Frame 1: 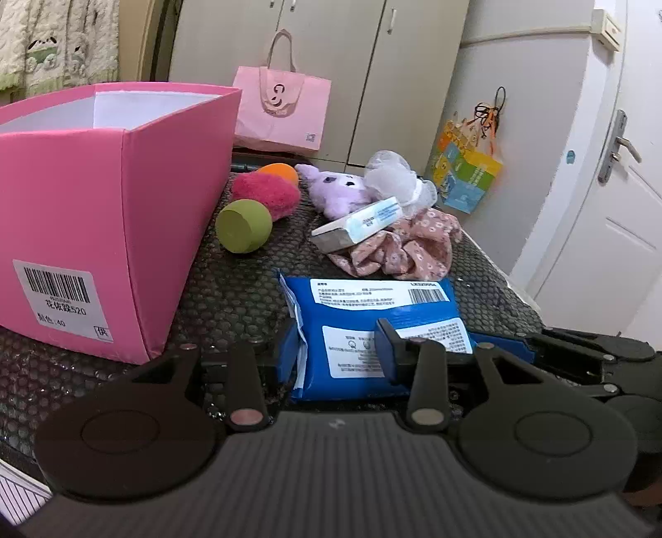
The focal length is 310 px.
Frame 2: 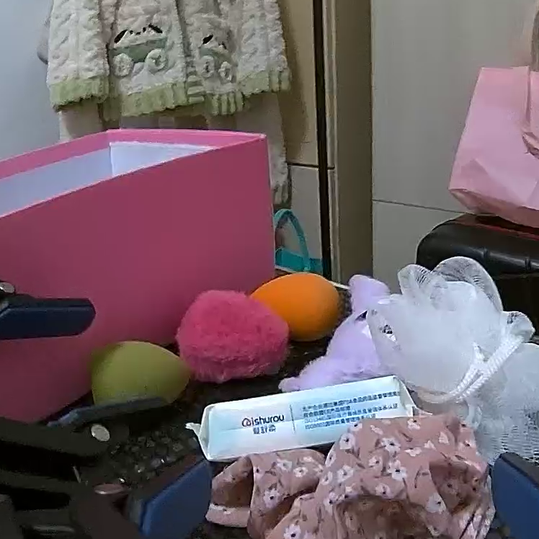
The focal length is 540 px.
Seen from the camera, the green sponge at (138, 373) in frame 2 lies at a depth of 241 mm.
